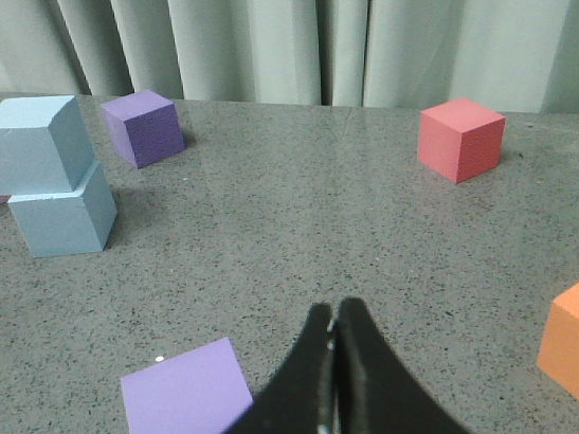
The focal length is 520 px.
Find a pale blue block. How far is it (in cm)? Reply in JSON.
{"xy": [59, 223], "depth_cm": 44.5}
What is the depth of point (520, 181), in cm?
53.9
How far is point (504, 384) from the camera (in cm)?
34.3
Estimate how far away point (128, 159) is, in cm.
59.1
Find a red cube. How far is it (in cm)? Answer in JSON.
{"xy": [462, 131], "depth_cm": 50.7}
